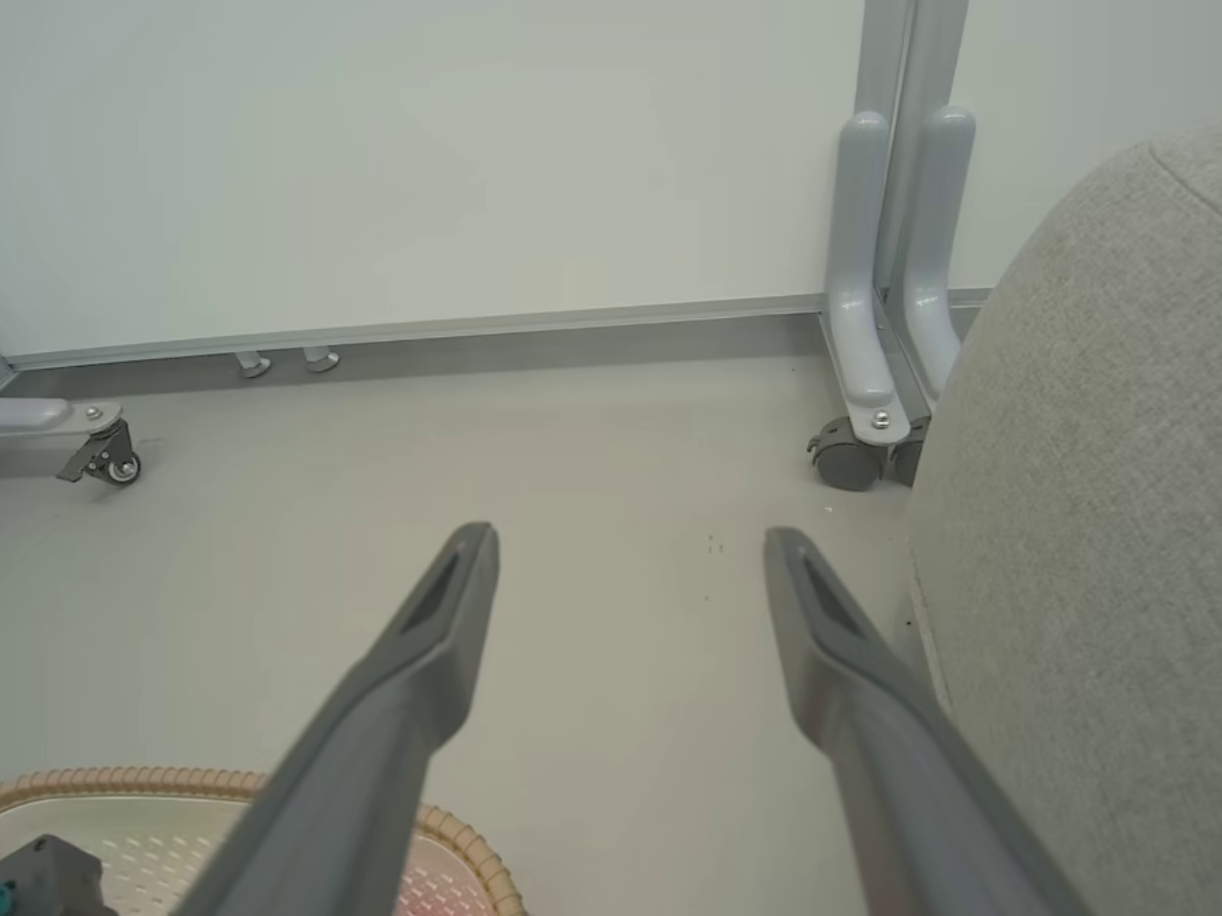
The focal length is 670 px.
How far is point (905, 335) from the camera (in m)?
0.59
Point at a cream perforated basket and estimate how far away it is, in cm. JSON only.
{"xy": [146, 817], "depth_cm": 30.5}
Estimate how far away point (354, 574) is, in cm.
56.7
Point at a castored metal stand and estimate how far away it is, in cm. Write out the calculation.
Pixel: (899, 168)
Opposite edges: (830, 237), (951, 249)
Size in the image = sqrt((951 - 830)**2 + (249 - 237)**2) = 122 px
Physical size ~ 10.6 cm
Depth = focal length * physical size / size in the image = 670 * 10.6 / 122 = 58.2 cm
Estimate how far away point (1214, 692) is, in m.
0.14
